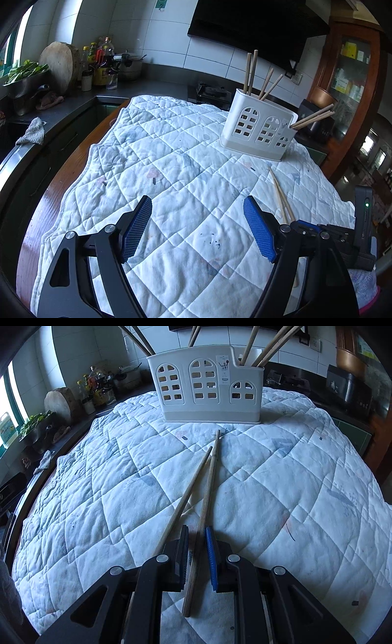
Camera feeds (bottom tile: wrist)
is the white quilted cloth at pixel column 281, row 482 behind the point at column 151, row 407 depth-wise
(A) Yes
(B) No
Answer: B
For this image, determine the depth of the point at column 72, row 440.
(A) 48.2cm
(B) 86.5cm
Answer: A
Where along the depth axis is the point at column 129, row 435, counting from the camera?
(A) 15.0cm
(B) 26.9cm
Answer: B
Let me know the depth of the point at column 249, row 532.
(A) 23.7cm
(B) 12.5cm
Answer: B
